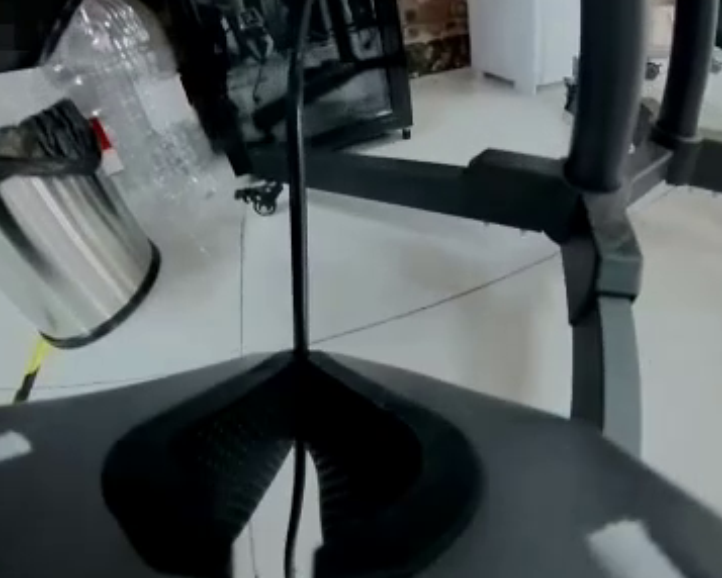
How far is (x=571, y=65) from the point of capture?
57.5 centimetres

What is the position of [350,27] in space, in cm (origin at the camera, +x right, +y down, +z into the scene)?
(-0.2, -42.9, 39.0)

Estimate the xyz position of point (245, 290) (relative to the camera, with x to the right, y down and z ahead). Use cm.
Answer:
(-14.7, 0.5, 37.9)

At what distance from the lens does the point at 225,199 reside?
53.0 centimetres

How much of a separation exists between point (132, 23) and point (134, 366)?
51.9 centimetres

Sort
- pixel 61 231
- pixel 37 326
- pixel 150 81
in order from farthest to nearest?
pixel 150 81
pixel 37 326
pixel 61 231

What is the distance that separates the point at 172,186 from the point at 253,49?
1.104ft

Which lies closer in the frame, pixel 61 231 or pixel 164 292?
pixel 61 231

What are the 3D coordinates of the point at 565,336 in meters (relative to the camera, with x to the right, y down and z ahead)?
(0.199, 0.054, 0.287)

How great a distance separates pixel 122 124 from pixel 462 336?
0.585m

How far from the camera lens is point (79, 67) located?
248mm

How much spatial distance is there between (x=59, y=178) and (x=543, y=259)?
57.1 centimetres

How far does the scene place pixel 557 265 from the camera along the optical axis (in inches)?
13.23

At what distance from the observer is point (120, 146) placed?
0.382 meters

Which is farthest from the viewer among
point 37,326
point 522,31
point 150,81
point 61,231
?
point 522,31

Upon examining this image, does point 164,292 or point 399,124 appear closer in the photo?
point 164,292

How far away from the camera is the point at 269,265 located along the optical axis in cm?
40.1

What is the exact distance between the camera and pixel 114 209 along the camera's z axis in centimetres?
32.6

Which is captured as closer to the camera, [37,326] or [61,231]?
[61,231]

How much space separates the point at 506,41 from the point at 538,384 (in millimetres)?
795

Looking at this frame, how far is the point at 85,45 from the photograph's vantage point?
23.8cm

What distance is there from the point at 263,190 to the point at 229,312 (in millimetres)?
210

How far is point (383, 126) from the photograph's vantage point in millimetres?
533
